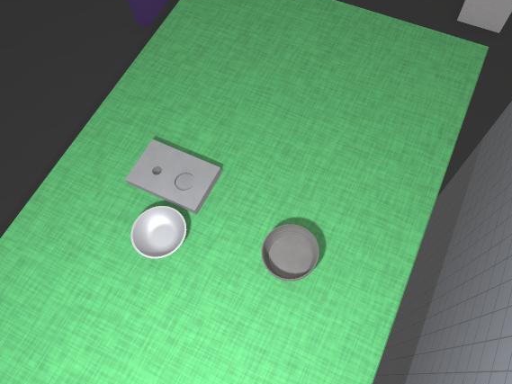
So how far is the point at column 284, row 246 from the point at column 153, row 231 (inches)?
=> 8.3
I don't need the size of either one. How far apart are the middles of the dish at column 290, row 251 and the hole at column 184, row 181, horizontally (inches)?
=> 8.3
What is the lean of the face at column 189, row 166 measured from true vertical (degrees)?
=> 90
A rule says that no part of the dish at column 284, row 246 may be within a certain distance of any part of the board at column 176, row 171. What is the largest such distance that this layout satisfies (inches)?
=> 4.9
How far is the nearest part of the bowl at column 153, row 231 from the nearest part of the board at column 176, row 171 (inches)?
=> 0.6
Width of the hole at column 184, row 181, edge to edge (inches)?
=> 1.3
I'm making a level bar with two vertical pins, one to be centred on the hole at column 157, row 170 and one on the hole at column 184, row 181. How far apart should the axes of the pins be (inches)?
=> 2.0
